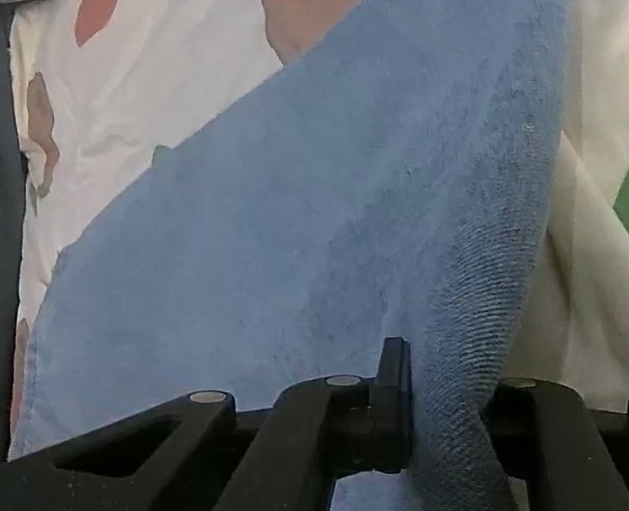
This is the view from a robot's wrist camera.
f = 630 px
The depth of the spot at pixel <112, 35> is 0.554 meters.
The actual distance between the spot at pixel <91, 6> and the spot at pixel <597, 361> is close to 0.573 meters.
Relative to the camera, the spot at pixel <219, 30> sits at a depth of 0.418 meters.
Of the spot at pixel <13, 307> and the spot at pixel <530, 114>, the one farther from the camera is the spot at pixel <13, 307>.
The distance from the camera to the spot at pixel <91, 6> is 0.568 meters.
The distance between the lens and the spot at pixel <591, 188> is 0.179 meters.
The spot at pixel <597, 361> has a depth from the camera of 0.174 meters.
